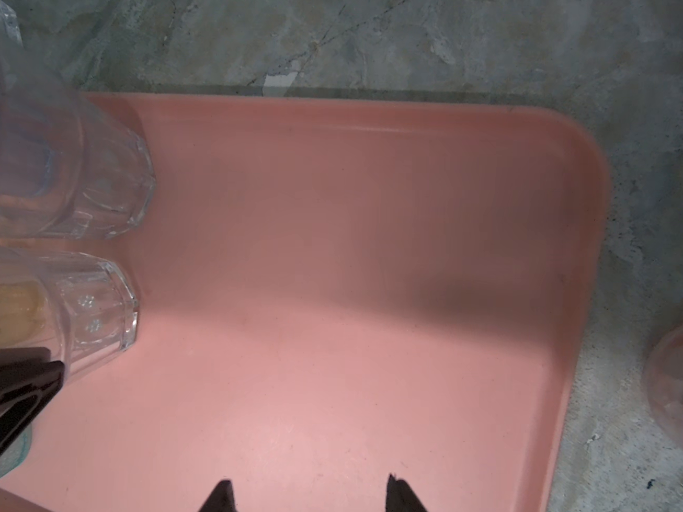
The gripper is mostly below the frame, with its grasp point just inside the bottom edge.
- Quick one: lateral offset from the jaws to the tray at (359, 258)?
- 2.9 cm right
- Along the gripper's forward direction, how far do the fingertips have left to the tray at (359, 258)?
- Around 11.1 cm
